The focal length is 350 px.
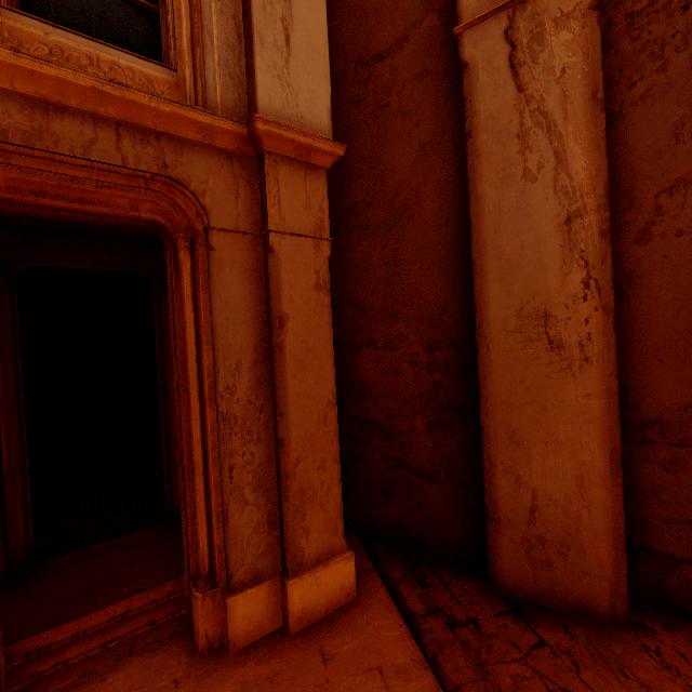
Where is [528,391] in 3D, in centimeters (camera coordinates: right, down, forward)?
(176, 44, 334)

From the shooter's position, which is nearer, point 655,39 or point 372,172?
point 655,39

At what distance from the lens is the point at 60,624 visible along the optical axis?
10.7 feet

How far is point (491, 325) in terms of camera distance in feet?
11.5

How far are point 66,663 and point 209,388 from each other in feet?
8.49

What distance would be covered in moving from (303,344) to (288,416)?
2.30ft

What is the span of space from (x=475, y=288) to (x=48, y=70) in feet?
12.5

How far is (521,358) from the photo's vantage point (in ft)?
11.0

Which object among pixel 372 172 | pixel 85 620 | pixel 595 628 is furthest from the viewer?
pixel 372 172

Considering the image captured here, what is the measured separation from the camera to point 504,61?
3.34m

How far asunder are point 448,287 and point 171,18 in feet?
12.1

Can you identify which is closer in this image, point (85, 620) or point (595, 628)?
point (595, 628)

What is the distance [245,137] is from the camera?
3123 mm

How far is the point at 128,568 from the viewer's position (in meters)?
4.05

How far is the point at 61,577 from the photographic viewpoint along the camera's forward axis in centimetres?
394

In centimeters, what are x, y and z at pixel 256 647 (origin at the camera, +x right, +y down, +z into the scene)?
(-79, 266, 305)

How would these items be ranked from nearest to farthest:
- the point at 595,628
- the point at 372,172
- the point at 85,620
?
the point at 595,628
the point at 85,620
the point at 372,172

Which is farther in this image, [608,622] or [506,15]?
[506,15]

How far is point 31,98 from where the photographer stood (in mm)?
2369

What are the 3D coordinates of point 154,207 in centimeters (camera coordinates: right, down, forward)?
(-165, -120, 298)

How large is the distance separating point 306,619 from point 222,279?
3243 millimetres

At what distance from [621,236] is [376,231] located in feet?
8.31

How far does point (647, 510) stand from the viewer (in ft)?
10.5
